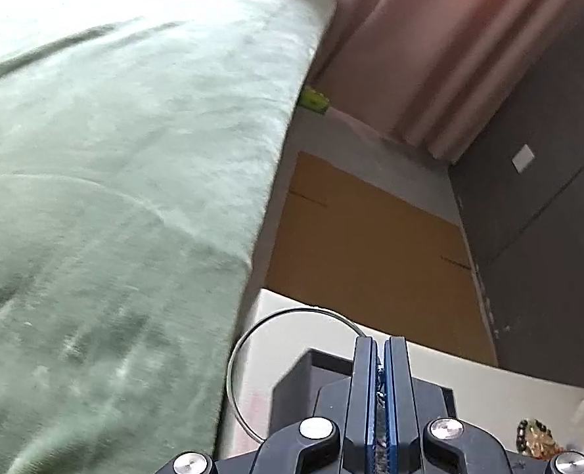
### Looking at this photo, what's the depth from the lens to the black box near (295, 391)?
about 21.1 cm

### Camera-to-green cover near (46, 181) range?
about 28.4 cm

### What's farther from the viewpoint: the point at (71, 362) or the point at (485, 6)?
the point at (485, 6)

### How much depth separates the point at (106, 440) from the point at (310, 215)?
about 95.0 cm

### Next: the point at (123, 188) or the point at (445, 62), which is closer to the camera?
the point at (123, 188)

